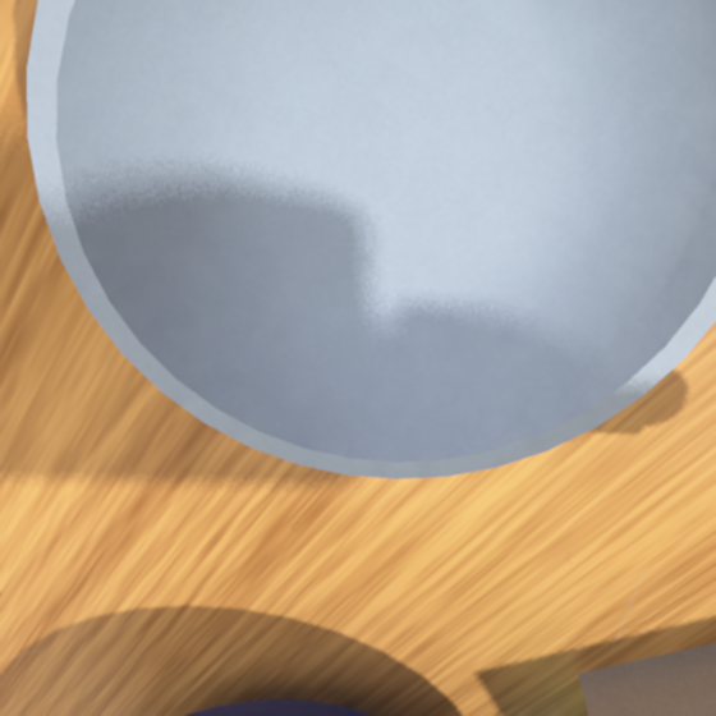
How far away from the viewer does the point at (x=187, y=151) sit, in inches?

About 3.4 in

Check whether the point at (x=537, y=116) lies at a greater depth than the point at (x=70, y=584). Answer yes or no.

No

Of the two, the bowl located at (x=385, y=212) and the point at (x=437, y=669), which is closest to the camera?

The bowl located at (x=385, y=212)

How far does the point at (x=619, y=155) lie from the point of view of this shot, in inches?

About 3.3 in

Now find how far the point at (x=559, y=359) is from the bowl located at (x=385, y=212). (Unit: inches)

About 1.2 in

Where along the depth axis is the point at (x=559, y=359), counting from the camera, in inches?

About 3.6 in

